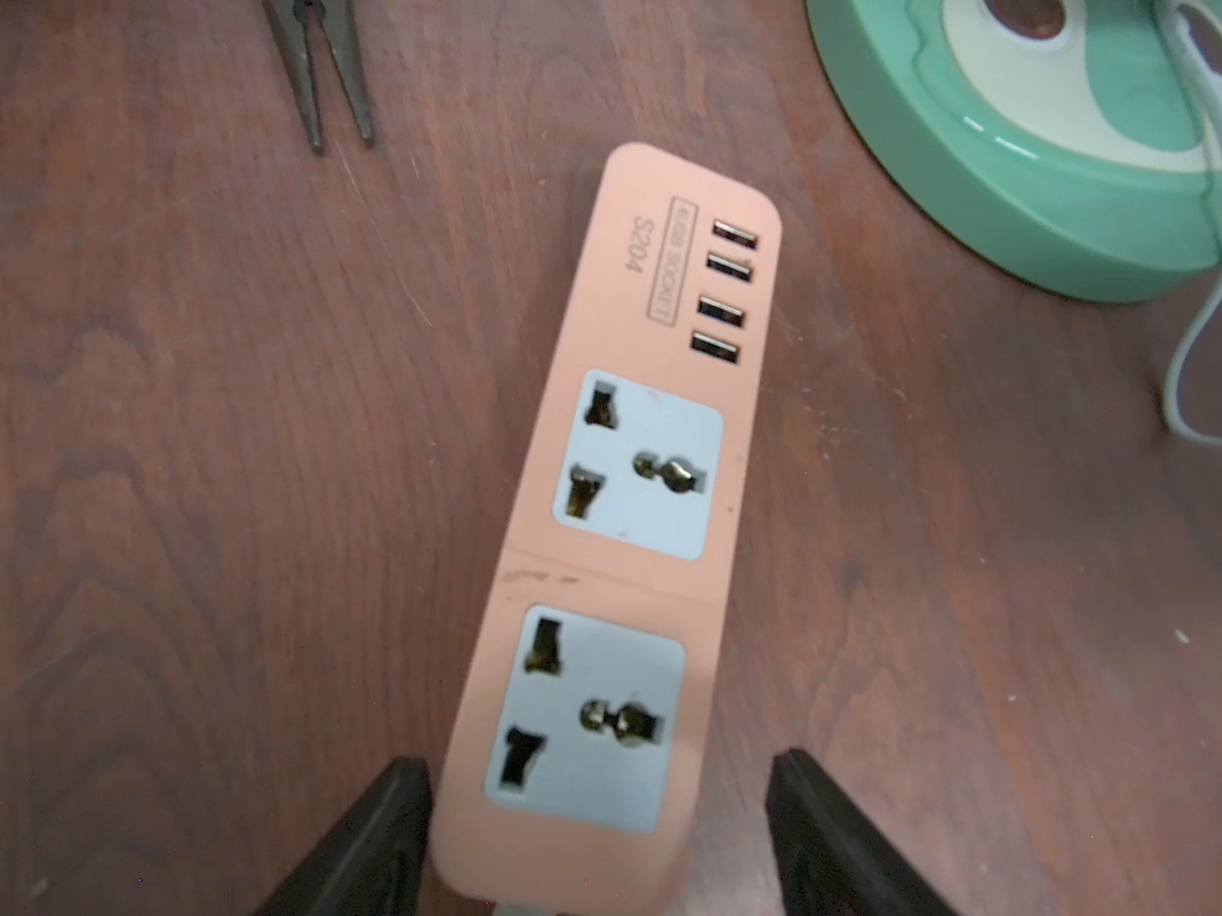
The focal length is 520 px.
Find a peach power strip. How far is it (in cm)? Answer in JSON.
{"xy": [566, 797], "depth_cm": 8.5}
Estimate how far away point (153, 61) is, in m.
0.134
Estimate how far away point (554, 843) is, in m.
0.083
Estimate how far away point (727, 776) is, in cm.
12.9
